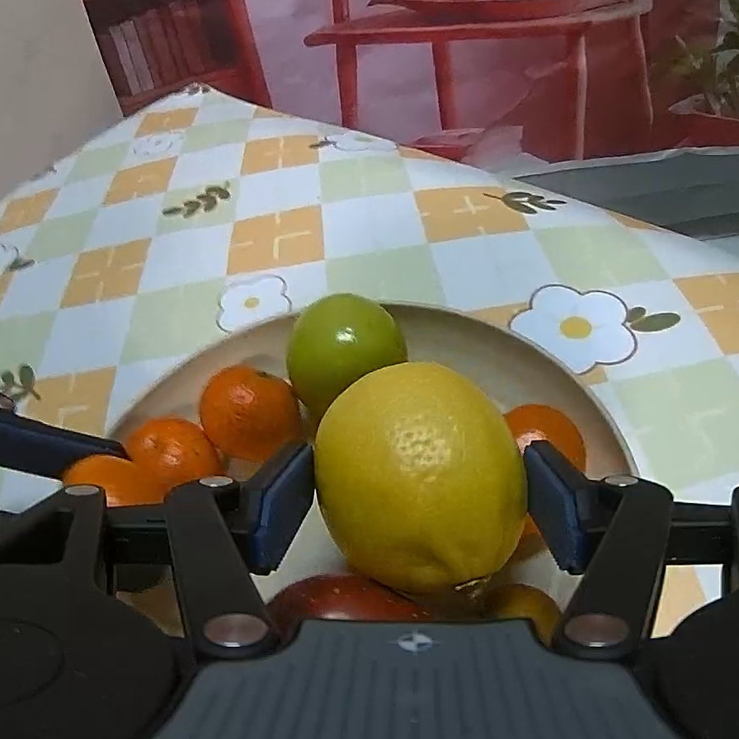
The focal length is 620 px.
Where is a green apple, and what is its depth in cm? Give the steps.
Location: (343, 336)
Opposite edges: (290, 380), (387, 312)
Size in pixels = sqrt((387 - 290)^2 + (380 - 312)^2) = 118 px
Real size: about 4.3 cm
Depth = focal length * real size / size in pixels = 620 * 4.3 / 118 = 22.6 cm
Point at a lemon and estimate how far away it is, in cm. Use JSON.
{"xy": [416, 458], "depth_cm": 12.1}
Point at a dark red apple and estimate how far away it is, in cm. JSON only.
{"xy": [338, 596], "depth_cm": 12.1}
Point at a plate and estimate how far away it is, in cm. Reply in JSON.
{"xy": [503, 366], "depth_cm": 22.8}
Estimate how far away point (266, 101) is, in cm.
76.9
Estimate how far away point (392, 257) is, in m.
0.32
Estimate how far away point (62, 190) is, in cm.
43.8
